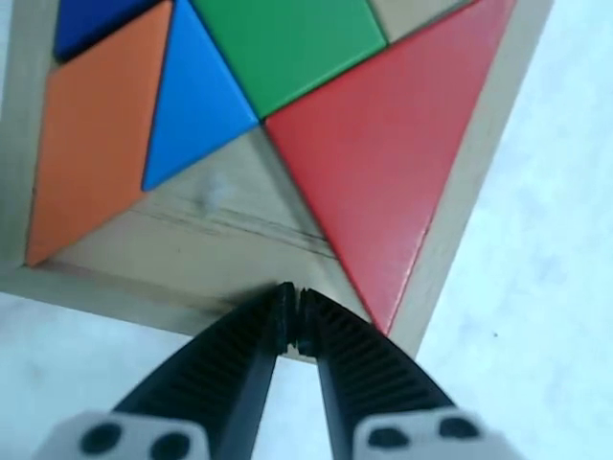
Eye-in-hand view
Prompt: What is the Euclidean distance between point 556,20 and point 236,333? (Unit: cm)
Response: 12.9 cm

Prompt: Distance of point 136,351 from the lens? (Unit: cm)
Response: 14.7 cm

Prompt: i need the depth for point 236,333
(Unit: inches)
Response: 4.3 in

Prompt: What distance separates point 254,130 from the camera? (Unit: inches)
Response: 5.1 in

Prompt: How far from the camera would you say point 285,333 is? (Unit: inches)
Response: 4.9 in

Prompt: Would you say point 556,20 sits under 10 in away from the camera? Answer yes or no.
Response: yes

